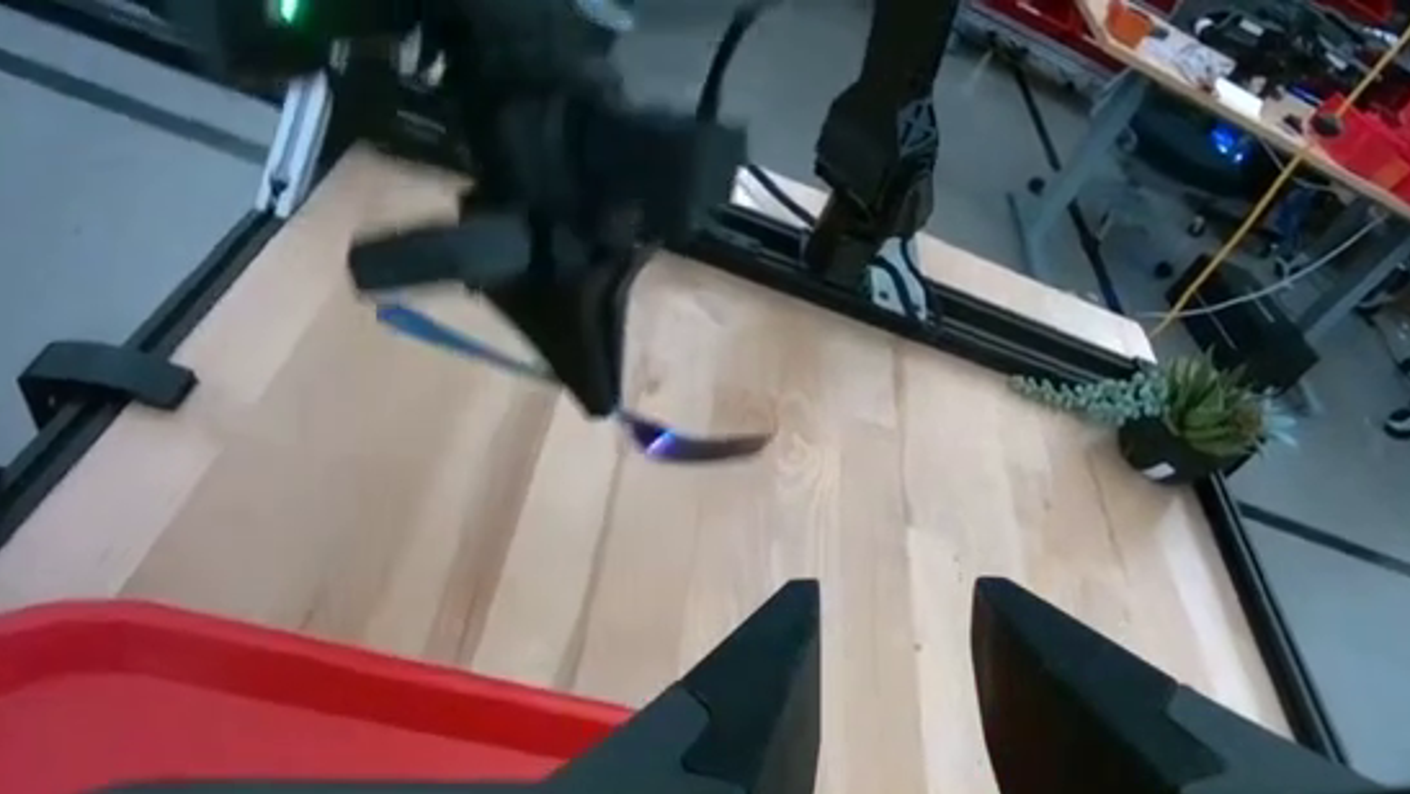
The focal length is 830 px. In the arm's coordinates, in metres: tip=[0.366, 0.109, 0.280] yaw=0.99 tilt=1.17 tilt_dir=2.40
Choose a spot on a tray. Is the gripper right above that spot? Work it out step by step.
Tray: at (143, 692)
Going straight down, the gripper lands: below the picture
Gap right in the picture: about -0.180 m
Gap up in the picture: about 0.096 m
Picture right, in the arm's axes = (cos(yaw), sin(yaw)) = (cos(0.99), sin(0.99)) = (0.549, 0.836)
Picture up, in the arm's axes = (-sin(yaw), cos(yaw)) = (-0.836, 0.549)
Move = gap right * picture right + gap up * picture up = -0.180 * (0.549, 0.836) + 0.096 * (-0.836, 0.549) = (-0.179, -0.098) m
New position = tip + move = (0.366, 0.109) + (-0.179, -0.098) = (0.187, 0.011) m
Length of the move = sqrt((-0.179)^2 + (-0.098)^2) = 0.204 m
Lined up (within 0.02 m)? 0.204 >= 0.02, so no
